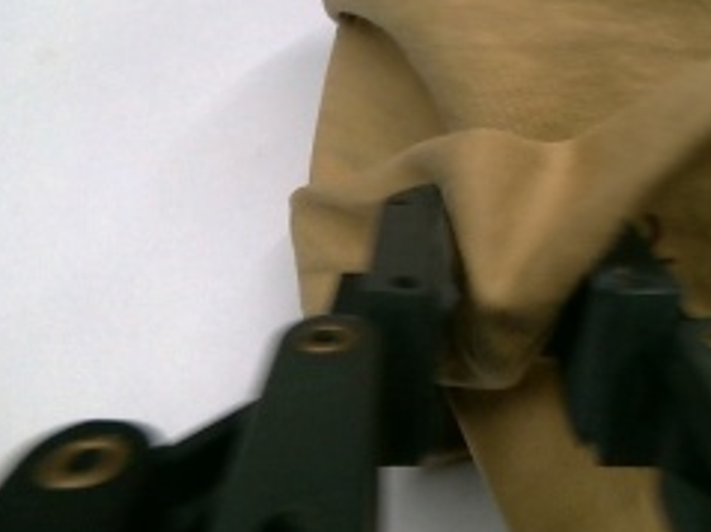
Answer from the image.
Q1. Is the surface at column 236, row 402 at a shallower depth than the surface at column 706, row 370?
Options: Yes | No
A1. No

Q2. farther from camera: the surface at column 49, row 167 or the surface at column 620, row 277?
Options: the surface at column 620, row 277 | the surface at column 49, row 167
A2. the surface at column 49, row 167

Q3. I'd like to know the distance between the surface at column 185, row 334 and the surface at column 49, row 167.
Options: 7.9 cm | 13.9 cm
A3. 7.9 cm

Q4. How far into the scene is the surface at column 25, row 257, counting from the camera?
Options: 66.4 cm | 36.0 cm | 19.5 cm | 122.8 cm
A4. 19.5 cm

